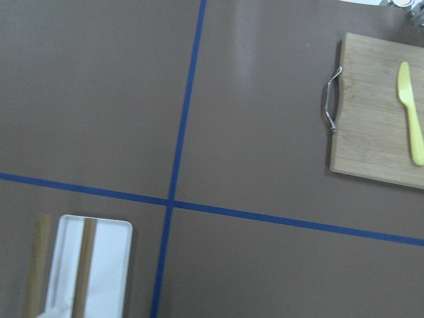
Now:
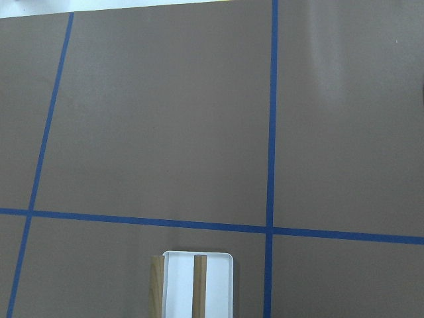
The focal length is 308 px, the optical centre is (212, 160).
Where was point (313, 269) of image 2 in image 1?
[205, 241]
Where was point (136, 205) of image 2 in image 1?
[38, 167]
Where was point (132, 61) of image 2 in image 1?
[52, 15]
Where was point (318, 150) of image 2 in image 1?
[226, 133]
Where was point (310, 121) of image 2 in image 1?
[222, 105]
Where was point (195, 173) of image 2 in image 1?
[105, 141]
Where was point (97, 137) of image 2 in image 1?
[3, 90]
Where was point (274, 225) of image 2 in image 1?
[175, 199]
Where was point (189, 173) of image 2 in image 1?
[99, 141]
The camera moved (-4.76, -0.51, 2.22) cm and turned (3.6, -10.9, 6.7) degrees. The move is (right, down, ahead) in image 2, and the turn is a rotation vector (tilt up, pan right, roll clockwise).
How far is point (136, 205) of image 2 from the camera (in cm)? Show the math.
Match in image 1: (38, 167)
Lens distortion: small
With the camera's turn undone = (38, 167) rotated by (-3.6, 10.9, -6.7) degrees = (111, 201)
Parallax in x = 111 - 136 = -25 px
Pixels from centre = 111 - 212 = -101 px
Depth = (focal length × move right - pixels from centre × move ahead) / parallax = (308 × (-4.76) - (-101) × 2.22) / (-25) = (-1466.08 - (-224.22)) / (-25) = -1241.86 / (-25) = 49.7 cm
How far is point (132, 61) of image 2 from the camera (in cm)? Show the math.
Match in image 1: (52, 15)
Lens distortion: small
With the camera's turn undone = (52, 15) rotated by (-3.6, 10.9, -6.7) degrees = (110, 62)
Parallax in x = 110 - 132 = -22 px
Pixels from centre = 110 - 212 = -102 px
Depth = (focal length × move right - pixels from centre × move ahead) / parallax = (308 × (-4.76) - (-102) × 2.22) / (-22) = (-1466.08 - (-226.44)) / (-22) = -1239.64 / (-22) = 56.3 cm
